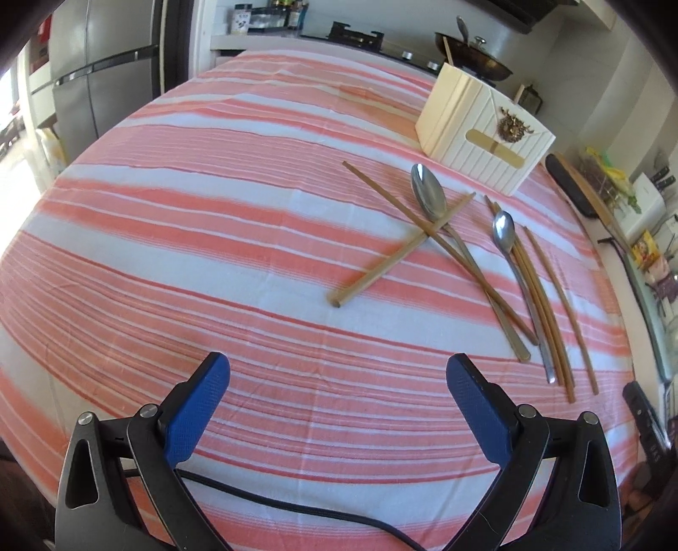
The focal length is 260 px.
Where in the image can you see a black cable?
(297, 509)

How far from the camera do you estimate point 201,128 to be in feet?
0.73

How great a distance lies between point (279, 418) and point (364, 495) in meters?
0.06

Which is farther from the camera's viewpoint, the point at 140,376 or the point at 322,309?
the point at 322,309

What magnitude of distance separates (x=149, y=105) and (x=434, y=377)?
481mm

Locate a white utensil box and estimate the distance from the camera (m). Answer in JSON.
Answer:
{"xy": [483, 136], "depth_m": 0.244}

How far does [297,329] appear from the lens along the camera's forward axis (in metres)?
0.14

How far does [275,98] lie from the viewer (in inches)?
11.54

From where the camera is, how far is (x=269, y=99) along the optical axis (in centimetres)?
28.6

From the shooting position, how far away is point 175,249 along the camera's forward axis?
0.14 metres

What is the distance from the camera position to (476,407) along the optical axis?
75 millimetres

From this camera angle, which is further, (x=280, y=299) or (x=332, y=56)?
(x=332, y=56)

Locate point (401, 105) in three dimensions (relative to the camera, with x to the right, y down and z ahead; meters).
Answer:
(0.117, -0.318, 0.389)

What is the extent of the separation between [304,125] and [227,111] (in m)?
0.10

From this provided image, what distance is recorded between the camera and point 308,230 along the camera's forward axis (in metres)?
0.18

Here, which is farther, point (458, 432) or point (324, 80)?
point (324, 80)

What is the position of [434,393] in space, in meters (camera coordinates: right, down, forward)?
(0.057, 0.066, 0.134)

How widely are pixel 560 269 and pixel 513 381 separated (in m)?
0.22

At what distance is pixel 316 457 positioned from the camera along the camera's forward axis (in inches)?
4.05
